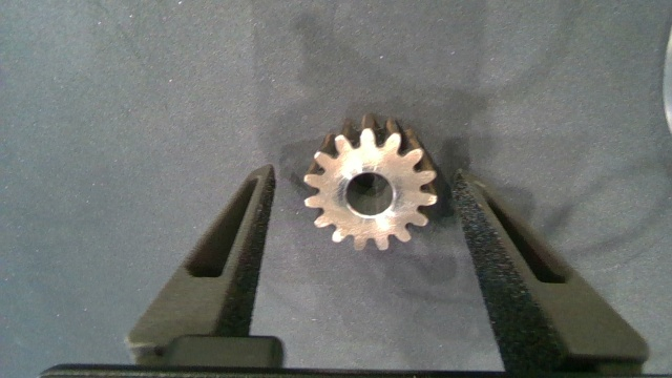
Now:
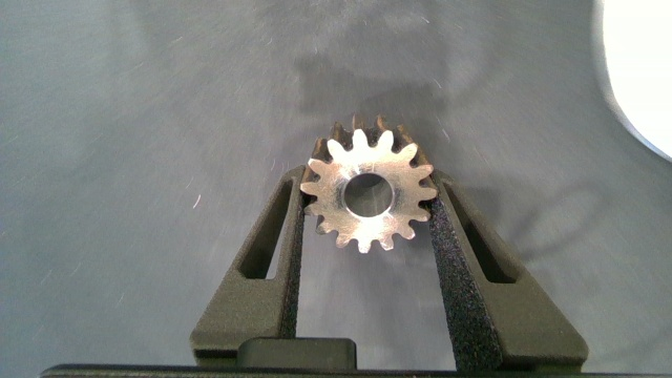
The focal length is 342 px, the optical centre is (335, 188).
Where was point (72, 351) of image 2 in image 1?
out of view
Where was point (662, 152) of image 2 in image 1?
out of view
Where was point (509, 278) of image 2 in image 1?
on the gripper
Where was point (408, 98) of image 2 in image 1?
[436, 100]
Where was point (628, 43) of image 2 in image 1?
out of view
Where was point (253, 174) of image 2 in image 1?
hidden
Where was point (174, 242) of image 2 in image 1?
hidden
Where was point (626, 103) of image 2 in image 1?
out of view
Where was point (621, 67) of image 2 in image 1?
out of view
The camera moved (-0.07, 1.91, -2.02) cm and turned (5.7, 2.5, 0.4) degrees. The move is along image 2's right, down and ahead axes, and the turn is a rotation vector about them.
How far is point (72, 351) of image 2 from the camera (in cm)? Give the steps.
In image 1: out of view, so can't triangulate
Depth ~ 20.2 cm
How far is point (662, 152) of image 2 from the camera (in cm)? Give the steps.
In image 1: out of view, so can't triangulate
Depth ~ 14.3 cm
